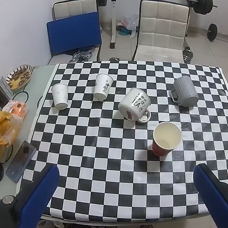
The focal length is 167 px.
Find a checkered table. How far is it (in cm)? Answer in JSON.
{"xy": [97, 176], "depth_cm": 49.7}
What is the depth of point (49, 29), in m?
1.120
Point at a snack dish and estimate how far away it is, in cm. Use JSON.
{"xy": [19, 76], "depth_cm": 72.5}
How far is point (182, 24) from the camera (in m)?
1.129
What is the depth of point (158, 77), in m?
0.722
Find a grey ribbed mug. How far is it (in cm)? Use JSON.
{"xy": [185, 91], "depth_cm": 59.9}
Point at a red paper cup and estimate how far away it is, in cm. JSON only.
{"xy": [166, 142], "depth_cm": 46.1}
